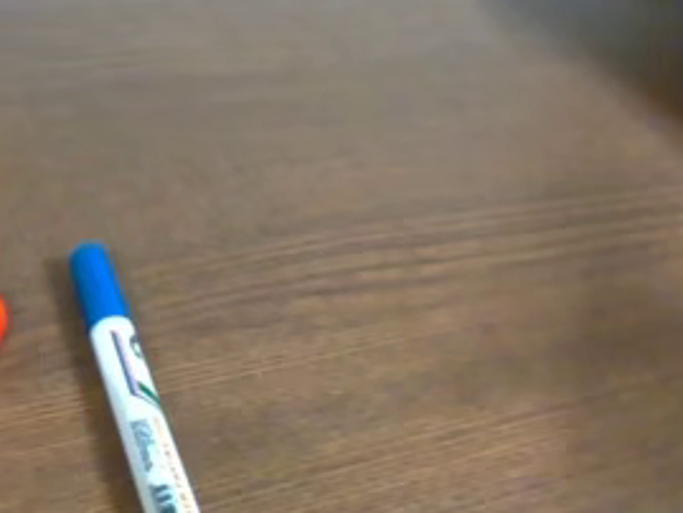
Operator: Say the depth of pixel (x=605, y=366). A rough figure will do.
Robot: around 14 inches
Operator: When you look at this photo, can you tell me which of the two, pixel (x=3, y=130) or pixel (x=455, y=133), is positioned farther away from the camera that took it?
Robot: pixel (x=455, y=133)
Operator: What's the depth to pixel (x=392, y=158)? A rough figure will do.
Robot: around 17 inches
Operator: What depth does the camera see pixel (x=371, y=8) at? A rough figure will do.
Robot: around 21 inches
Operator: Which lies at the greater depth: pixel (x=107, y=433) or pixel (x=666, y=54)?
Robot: pixel (x=666, y=54)
